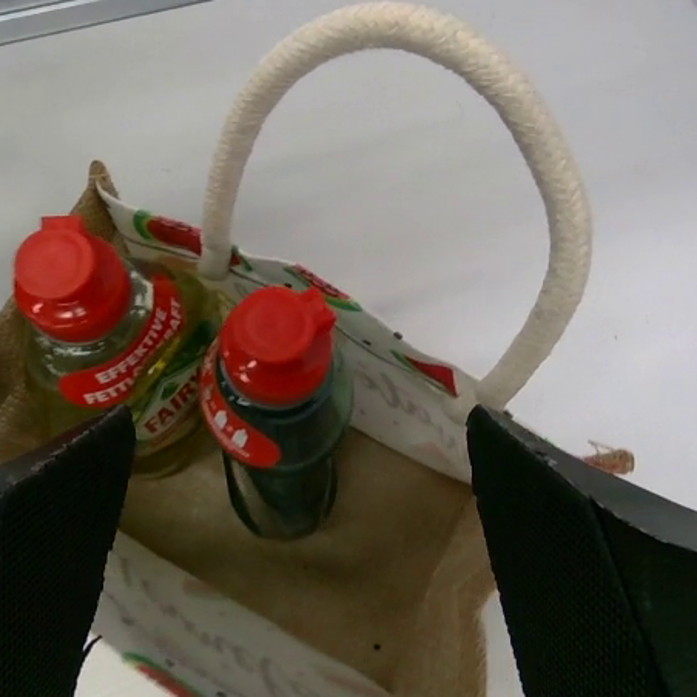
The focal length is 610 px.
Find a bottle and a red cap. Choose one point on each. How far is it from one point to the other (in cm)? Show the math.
Bottle: pixel (276, 390), depth ≈ 15.9 cm
Red cap: pixel (71, 276), depth ≈ 15.2 cm
Gap across the image ≈ 5.9 cm
Depth gap = 15.9 − 15.2 = 0.7 cm
Straight-line distance = √(gap across the image² + depth gap²) = √(5.9² + 0.7²) = 5.9 cm
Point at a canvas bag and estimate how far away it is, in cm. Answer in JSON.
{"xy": [363, 608], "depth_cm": 31.3}
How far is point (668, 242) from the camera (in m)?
0.403
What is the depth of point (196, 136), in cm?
40.7
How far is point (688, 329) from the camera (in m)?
0.383
